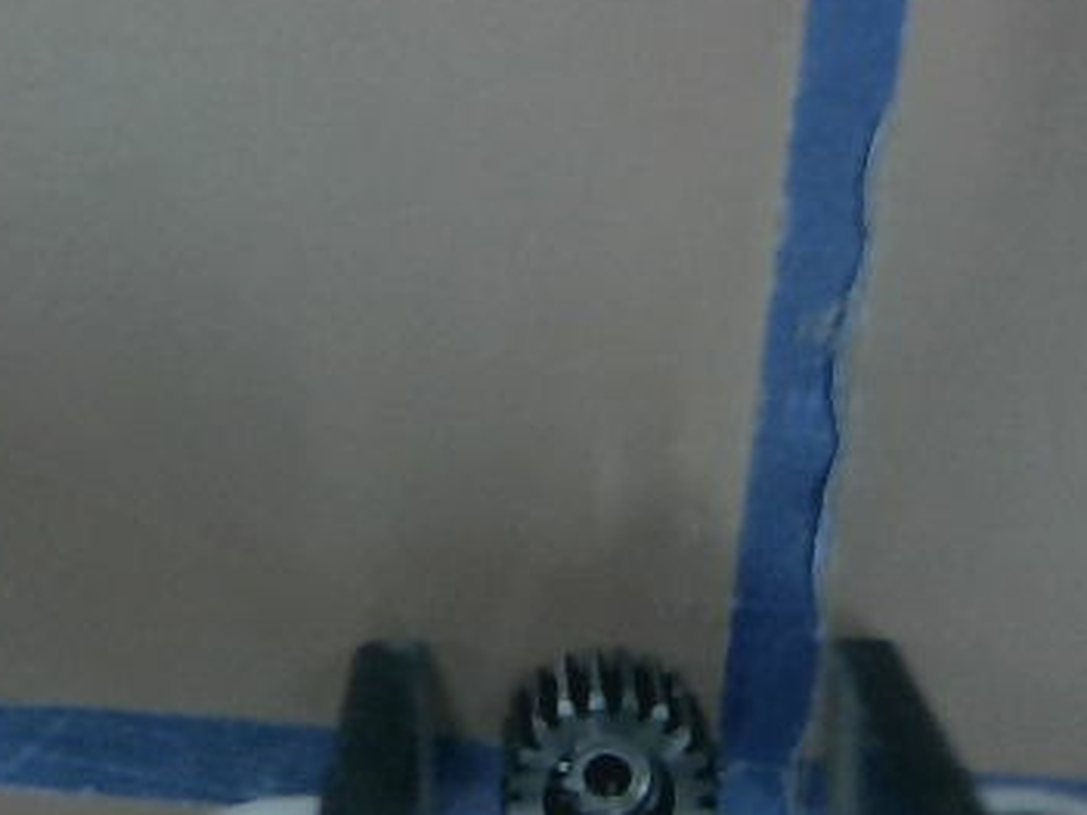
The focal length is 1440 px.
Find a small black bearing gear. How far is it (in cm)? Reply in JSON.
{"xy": [611, 760], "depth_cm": 14.8}
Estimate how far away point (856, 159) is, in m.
0.145
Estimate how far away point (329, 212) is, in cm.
14.5
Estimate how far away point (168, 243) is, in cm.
14.5
